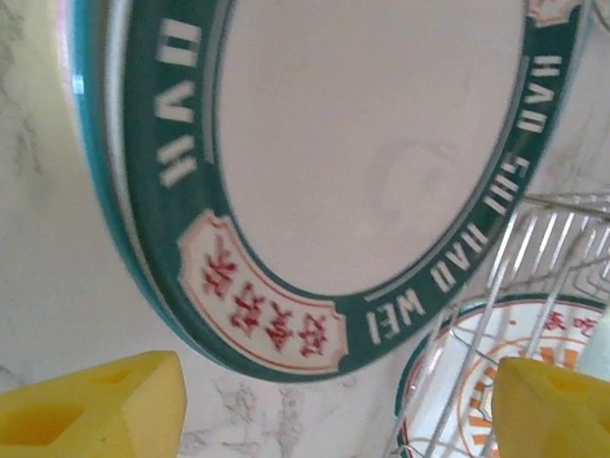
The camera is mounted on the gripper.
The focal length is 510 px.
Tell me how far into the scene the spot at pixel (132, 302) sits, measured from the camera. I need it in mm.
175 mm

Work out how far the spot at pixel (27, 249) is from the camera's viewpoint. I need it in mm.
145 mm

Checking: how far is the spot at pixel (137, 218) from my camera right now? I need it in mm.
93 mm

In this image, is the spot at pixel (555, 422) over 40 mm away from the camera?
Yep

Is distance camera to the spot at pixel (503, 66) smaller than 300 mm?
Yep

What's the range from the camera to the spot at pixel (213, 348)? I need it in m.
0.119 m

